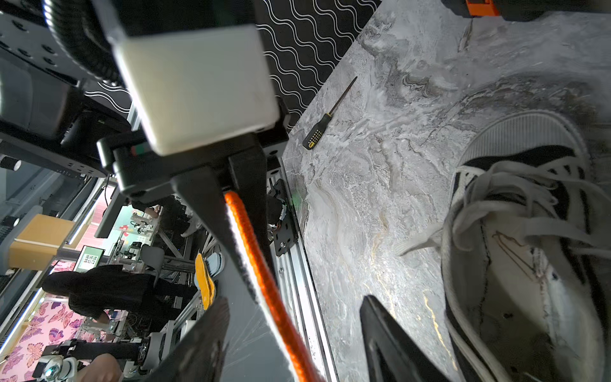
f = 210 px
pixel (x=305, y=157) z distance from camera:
0.543 m
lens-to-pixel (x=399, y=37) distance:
0.412 m
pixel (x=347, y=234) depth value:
0.358 m
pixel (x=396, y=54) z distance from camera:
0.403 m
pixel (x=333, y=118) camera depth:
0.499 m
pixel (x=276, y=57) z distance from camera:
0.589 m
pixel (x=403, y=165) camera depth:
0.317 m
